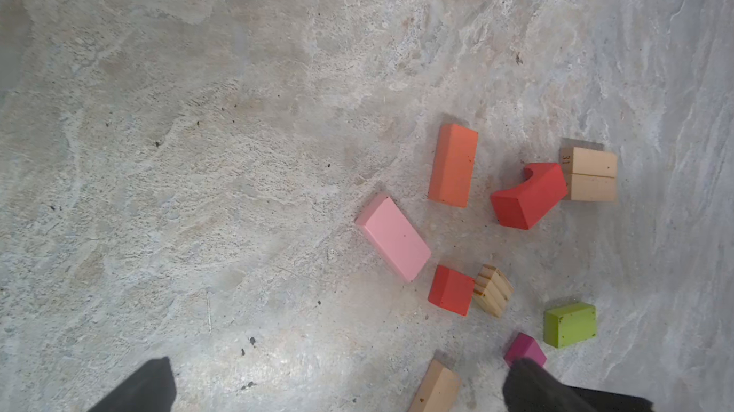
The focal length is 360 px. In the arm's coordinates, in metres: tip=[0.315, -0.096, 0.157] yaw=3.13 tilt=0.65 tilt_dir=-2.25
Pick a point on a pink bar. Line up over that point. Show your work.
Pink bar: at (402, 248)
Spot straight below the gripper: (234, 265)
Gap right in the picture: about 0.118 m
Gap up in the picture: about 0.003 m
Picture right, in the arm's axes = (cos(yaw), sin(yaw)) = (cos(3.13), sin(3.13)) = (-1.000, 0.012)
Picture up, in the arm's axes = (-sin(yaw), cos(yaw)) = (-0.012, -1.000)
Move = gap right * picture right + gap up * picture up = 0.118 * (-1.000, 0.012) + 0.003 * (-0.012, -1.000) = (-0.118, -0.002) m
Target = tip + move = (0.315, -0.096) + (-0.118, -0.002) = (0.197, -0.098) m
Length of the move = sqrt((-0.118)^2 + (-0.002)^2) = 0.118 m
Lined up already (within 0.02 m)? 0.118 >= 0.02, so no
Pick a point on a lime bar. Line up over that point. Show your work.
Lime bar: at (569, 325)
Spot straight below the gripper: (234, 265)
Gap right in the picture: about 0.319 m
Gap up in the picture: about -0.081 m
Picture right, in the arm's axes = (cos(yaw), sin(yaw)) = (cos(3.13), sin(3.13)) = (-1.000, 0.012)
Picture up, in the arm's axes = (-sin(yaw), cos(yaw)) = (-0.012, -1.000)
Move = gap right * picture right + gap up * picture up = 0.319 * (-1.000, 0.012) + (-0.081) * (-0.012, -1.000) = (-0.318, 0.085) m
Target = tip + move = (0.315, -0.096) + (-0.318, 0.085) = (-0.003, -0.011) m
Length of the move = sqrt((-0.318)^2 + 0.085^2) = 0.329 m
Lined up already (within 0.02 m)? 0.329 >= 0.02, so no
